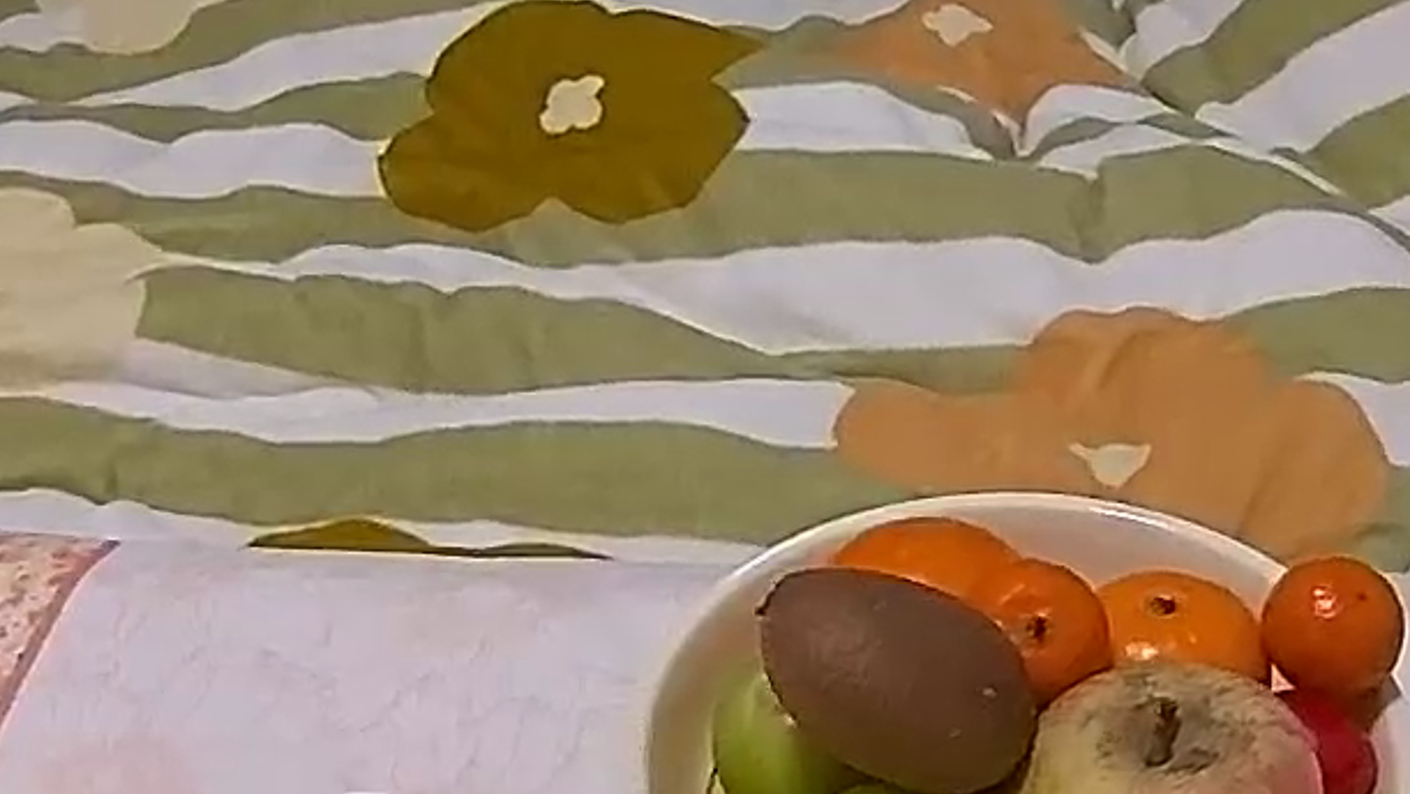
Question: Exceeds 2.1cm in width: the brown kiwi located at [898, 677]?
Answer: yes

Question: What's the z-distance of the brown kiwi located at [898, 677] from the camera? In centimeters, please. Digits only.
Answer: 37.5

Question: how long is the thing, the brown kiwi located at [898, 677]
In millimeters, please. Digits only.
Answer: 65

